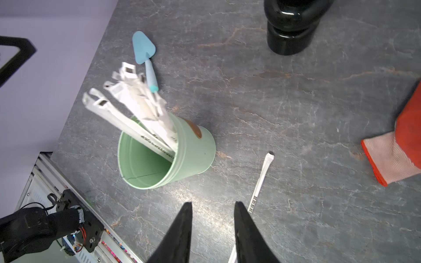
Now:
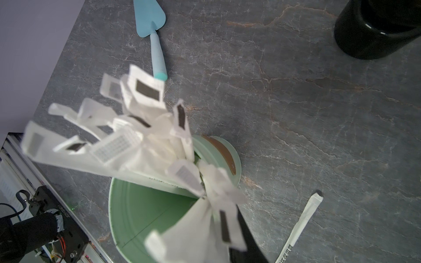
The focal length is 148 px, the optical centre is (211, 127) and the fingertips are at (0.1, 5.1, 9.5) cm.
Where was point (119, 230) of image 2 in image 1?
[123, 171]
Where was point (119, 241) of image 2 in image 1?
[123, 177]
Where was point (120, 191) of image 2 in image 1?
[123, 149]
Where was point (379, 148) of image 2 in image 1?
[307, 113]
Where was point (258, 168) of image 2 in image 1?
[227, 143]
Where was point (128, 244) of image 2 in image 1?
[130, 179]
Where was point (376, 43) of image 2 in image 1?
[285, 43]
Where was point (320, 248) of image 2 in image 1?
[277, 195]
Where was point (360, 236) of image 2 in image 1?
[303, 179]
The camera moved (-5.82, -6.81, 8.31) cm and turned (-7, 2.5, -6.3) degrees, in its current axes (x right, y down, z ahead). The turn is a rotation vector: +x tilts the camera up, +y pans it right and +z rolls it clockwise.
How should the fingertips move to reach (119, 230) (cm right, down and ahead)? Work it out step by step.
Match in image 1: (123, 171)
Lens distortion: small
With the camera's turn undone = (123, 171) rotated by (7, -2.5, 6.3) degrees = (113, 143)
Disparity in y = 143 - 230 = -87 px
Pixels from centre = 143 - 127 = 16 px
Depth = (focal length × move down - pixels from centre × move ahead) / disparity = (148 × (-6.81) - 16 × 8.31) / (-87) = (-1007.88 - 132.96) / (-87) = -1140.84 / (-87) = 13.1 cm
Right of the camera ≈ -8.2 cm
Down from the camera ≈ 8.5 cm
From the fingertips = (right, down, depth) - fingertips = (-8.2, 8.5, 13.1) - (0.1, 5.1, 9.5) = (-8.3, 3.4, 3.6) cm
Between the fingers? no
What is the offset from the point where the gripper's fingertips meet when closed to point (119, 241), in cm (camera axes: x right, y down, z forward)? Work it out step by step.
Match in image 1: (123, 177)
Lens distortion: small
With the camera's turn undone = (123, 177) rotated by (7, -2.5, 6.3) degrees = (113, 149)
Disparity in y = 149 - 241 = -92 px
Pixels from centre = 149 - 127 = 22 px
Depth = (focal length × move down - pixels from centre × move ahead) / disparity = (148 × (-6.81) - 22 × 8.31) / (-92) = (-1007.88 - 182.82) / (-92) = -1190.7 / (-92) = 12.9 cm
Right of the camera ≈ -8.1 cm
Down from the camera ≈ 9.3 cm
From the fingertips = (right, down, depth) - fingertips = (-8.1, 9.3, 12.9) - (0.1, 5.1, 9.5) = (-8.2, 4.2, 3.4) cm
Between the fingers? no
